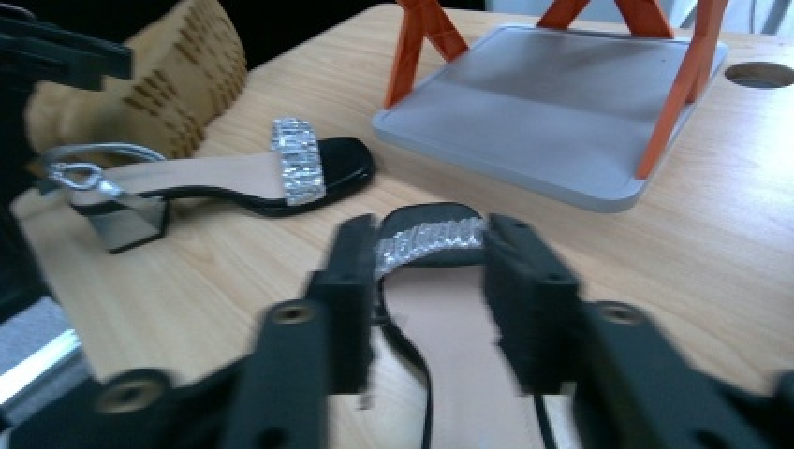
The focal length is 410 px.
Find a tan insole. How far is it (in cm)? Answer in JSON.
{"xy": [484, 416], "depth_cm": 19.7}
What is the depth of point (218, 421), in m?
0.061
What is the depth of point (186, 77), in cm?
44.3
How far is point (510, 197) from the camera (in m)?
0.301
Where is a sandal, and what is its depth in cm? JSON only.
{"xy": [122, 193], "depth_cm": 29.3}
